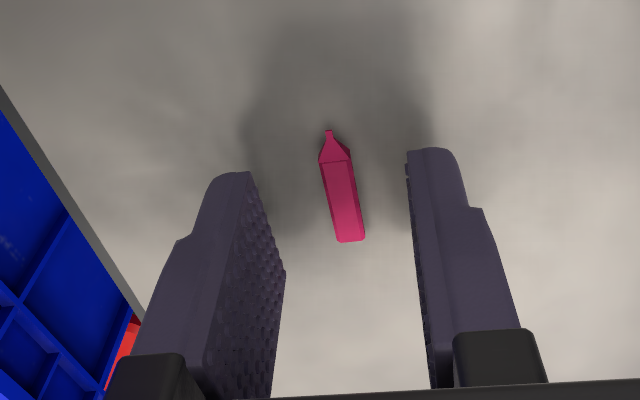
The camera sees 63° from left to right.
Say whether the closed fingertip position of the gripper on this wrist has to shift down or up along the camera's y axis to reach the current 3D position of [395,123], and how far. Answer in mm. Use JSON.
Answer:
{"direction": "up", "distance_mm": 23}

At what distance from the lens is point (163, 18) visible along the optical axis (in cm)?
11.1

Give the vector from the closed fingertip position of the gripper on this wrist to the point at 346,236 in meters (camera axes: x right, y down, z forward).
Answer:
(0.002, 0.005, 0.012)

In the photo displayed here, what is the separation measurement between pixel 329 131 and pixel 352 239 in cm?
3.5

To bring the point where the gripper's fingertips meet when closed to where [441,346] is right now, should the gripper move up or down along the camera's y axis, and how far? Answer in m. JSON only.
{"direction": "down", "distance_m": 0.017}

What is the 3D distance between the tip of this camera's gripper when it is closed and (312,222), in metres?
0.017

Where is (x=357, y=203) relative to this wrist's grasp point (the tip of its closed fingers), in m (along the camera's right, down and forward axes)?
(0.005, -0.004, 0.006)

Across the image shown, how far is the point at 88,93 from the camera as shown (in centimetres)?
12.3

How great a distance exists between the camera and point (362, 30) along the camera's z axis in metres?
0.110

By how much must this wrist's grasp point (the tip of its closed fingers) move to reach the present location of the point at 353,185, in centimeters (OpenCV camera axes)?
(0.4, -0.9, 0.2)

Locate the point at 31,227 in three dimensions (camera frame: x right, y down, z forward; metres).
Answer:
(-0.194, 0.019, 0.349)

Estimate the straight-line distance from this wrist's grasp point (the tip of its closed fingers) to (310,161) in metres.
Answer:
0.017

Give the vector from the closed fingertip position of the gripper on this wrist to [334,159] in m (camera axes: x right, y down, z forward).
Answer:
(-0.001, -0.015, -0.004)

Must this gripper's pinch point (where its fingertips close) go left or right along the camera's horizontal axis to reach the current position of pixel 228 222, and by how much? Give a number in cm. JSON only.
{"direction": "left", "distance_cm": 2.4}

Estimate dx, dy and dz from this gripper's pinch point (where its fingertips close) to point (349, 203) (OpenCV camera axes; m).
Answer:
(0.003, -0.004, 0.005)

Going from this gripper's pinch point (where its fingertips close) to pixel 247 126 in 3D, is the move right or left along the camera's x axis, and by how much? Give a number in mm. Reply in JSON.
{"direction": "left", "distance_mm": 23}

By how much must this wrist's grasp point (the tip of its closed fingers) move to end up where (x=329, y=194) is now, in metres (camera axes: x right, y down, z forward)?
(-0.003, -0.006, 0.003)

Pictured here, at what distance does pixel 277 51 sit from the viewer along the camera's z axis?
0.375ft
